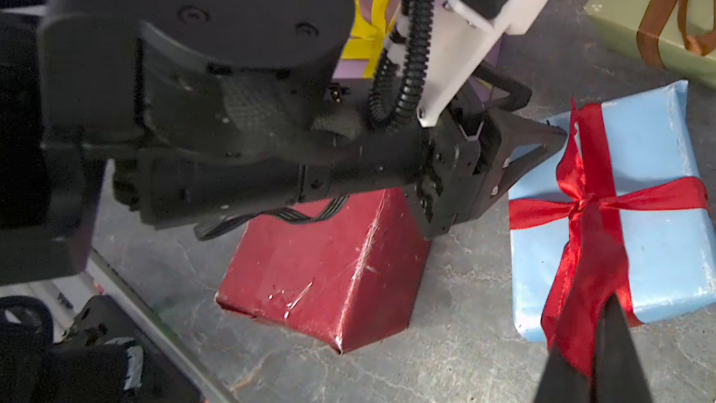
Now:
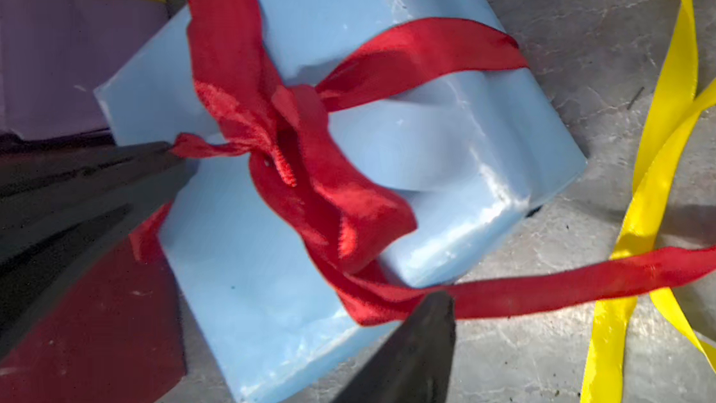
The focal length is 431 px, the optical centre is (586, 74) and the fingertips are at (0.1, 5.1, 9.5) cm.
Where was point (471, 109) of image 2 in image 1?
[705, 231]
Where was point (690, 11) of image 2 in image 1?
out of view
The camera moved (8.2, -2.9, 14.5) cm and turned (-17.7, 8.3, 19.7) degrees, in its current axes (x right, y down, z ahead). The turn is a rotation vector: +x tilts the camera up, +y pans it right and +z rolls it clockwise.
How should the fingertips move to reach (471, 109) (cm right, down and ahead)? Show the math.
Same point in image 1: (705, 231)
Lens distortion: small
Corrected for the turn = (705, 231) rotated by (17.7, -8.3, -19.7) degrees = (657, 57)
Parallax in x = 657 - 471 = 186 px
Pixels from centre = 657 - 586 = 71 px
Depth = (focal length * move right - pixels from centre * move ahead) / parallax = (431 * 8.2 - 71 * 14.5) / 186 = (3534.2 - 1029.5) / 186 = 2504.7 / 186 = 13.5 cm
Right of the camera = (x - centre x) * depth / focal length = (471 - 586) * 13.5 / 431 = -3.6 cm
Down from the camera = (y - centre y) * depth / focal length = (109 - 74) * 13.5 / 431 = 1.1 cm
From the fingertips = (right, down, depth) - fingertips = (-3.6, 1.1, 13.5) - (0.1, 5.1, 9.5) = (-3.7, -4.0, 4.0) cm
If I closed now, would that point be between the fingertips? no
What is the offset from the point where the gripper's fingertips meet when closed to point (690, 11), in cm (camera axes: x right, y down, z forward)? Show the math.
Same point in image 1: out of view, so can't triangulate
Depth by eye: about 19.2 cm
Right of the camera: about 4.6 cm
Down from the camera: about -2.6 cm
From the fingertips = (right, down, depth) - fingertips = (4.6, -2.6, 19.2) - (0.1, 5.1, 9.5) = (4.5, -7.7, 9.7) cm
If I closed now, would that point be between the fingertips? no
